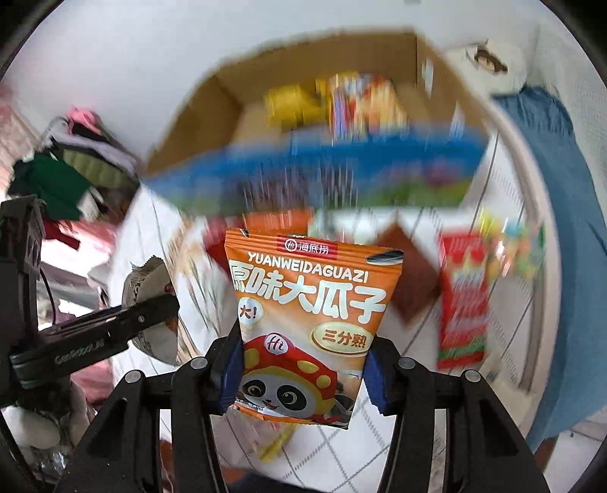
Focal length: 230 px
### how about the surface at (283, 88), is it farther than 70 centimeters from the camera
No.

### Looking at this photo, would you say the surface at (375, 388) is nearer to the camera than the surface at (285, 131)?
Yes.

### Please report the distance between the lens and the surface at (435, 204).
Around 21 centimeters.

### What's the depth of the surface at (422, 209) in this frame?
Around 22 centimeters.

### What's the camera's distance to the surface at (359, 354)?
Around 9 centimeters.

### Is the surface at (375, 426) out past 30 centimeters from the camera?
No.

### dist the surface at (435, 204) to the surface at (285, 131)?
Around 24 centimeters.

